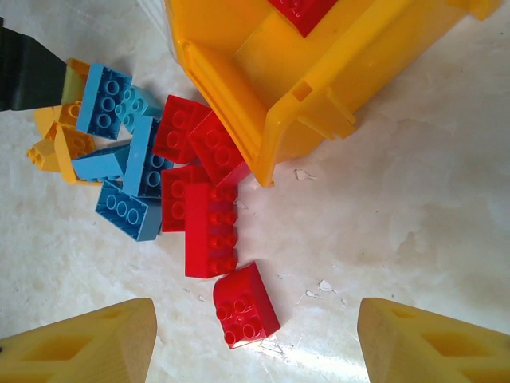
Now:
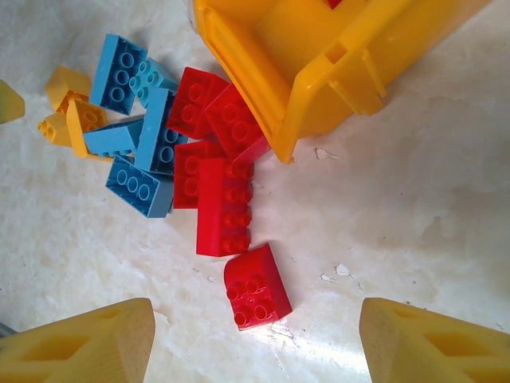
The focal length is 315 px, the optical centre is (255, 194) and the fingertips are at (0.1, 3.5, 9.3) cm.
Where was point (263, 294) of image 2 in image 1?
[251, 313]
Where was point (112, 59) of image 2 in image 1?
[98, 87]
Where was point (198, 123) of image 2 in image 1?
[182, 148]
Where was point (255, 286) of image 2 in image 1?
[243, 306]
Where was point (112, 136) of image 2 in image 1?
[100, 163]
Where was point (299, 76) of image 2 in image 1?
[270, 111]
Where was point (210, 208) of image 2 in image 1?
[197, 231]
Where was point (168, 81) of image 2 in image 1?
[153, 108]
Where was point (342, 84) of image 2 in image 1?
[310, 119]
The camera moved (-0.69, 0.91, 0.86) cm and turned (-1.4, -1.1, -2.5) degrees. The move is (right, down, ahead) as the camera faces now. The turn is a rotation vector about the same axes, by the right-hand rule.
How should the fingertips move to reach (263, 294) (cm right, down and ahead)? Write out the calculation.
Match in image 1: (251, 313)
Lens distortion: small
Corrected for the turn = (251, 313) rotated by (1.4, 1.1, 2.5) degrees = (252, 304)
Parallax in x = 252 - 263 = -11 px
Pixels from centre = 252 - 255 = -3 px
Depth = (focal length * move right - pixels from centre * move ahead) / parallax = (315 * (-0.69) - (-3) * 0.86) / (-11) = (-217.35 - (-2.58)) / (-11) = -214.77 / (-11) = 19.5 cm
Right of the camera = (x - centre x) * depth / focal length = (263 - 255) * 19.5 / 315 = 0.5 cm
Down from the camera = (y - centre y) * depth / focal length = (294 - 194) * 19.5 / 315 = 6.2 cm
Offset = (right, down, depth) - fingertips = (0.5, 6.2, 19.5) - (0.1, 3.5, 9.3) = (0.4, 2.7, 10.2) cm
Between the fingers? no
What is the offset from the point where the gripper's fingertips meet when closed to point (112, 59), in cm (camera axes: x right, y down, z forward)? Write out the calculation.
Match in image 1: (98, 87)
Lens distortion: small
Corrected for the turn = (98, 87) rotated by (1.4, 1.1, 2.5) degrees = (109, 73)
Parallax in y = 73 - 59 = 14 px
Pixels from centre = 73 - 194 = -121 px
Depth = (focal length * move down - pixels from centre * move ahead) / parallax = (315 * 0.91 - (-121) * 0.86) / 14 = (286.65 - (-104.06)) / 14 = 390.71 / 14 = 27.9 cm
Right of the camera ~ -12.8 cm
Down from the camera ~ -12.2 cm
Offset = (right, down, depth) - fingertips = (-12.8, -12.2, 27.9) - (0.1, 3.5, 9.3) = (-12.9, -15.7, 18.6) cm
Between the fingers? no
